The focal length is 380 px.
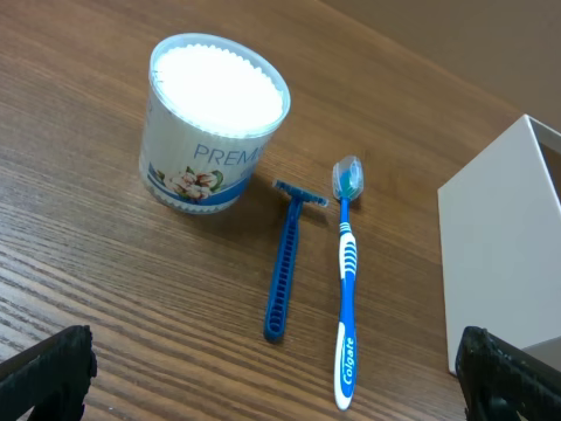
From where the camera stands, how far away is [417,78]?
1.698 feet

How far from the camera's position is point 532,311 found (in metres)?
0.217

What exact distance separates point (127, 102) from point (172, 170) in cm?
10.2

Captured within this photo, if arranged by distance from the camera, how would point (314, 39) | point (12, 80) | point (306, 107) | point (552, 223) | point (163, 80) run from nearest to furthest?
point (163, 80)
point (552, 223)
point (12, 80)
point (306, 107)
point (314, 39)

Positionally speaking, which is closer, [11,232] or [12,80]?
[11,232]

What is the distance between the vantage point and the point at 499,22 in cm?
51.9

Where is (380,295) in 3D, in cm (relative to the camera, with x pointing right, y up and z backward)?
(7.2, -6.1, -27.4)

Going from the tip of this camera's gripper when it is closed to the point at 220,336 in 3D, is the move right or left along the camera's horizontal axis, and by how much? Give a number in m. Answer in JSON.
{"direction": "left", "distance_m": 0.032}

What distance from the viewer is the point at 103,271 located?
8.18 inches

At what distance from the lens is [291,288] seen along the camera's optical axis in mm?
248

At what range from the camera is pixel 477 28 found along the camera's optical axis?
1.737 feet

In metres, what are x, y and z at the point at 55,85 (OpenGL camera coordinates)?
(-0.161, 0.089, -0.269)

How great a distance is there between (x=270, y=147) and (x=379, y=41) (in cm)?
32.7

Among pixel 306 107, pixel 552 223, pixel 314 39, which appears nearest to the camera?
pixel 552 223

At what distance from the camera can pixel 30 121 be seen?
0.802 ft

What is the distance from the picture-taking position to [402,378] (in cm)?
24.2

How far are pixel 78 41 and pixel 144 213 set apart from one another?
0.173m

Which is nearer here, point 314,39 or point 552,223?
point 552,223

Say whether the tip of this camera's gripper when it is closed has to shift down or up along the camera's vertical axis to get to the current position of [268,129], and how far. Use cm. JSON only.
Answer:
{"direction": "up", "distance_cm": 7.9}

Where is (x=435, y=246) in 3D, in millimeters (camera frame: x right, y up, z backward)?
(134, -31, -329)

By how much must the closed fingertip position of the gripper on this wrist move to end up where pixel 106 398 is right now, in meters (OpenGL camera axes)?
(-0.080, -0.054, -0.080)

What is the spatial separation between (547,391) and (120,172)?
0.244m

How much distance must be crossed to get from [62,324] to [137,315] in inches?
1.39

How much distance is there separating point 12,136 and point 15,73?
2.38 inches

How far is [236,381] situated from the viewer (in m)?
0.202

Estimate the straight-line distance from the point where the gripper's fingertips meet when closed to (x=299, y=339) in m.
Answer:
0.142

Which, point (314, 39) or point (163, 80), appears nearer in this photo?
point (163, 80)
